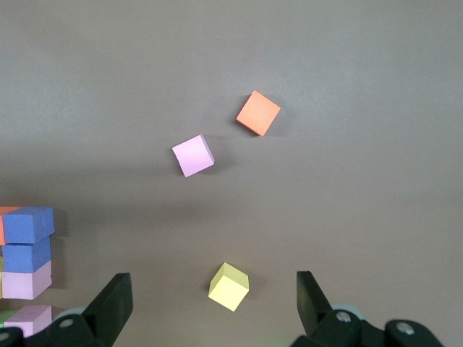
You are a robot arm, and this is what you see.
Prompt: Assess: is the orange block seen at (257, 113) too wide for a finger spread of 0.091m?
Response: No.

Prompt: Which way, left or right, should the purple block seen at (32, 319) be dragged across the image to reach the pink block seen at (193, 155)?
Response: right

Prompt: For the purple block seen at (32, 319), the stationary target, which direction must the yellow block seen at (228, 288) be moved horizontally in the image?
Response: left

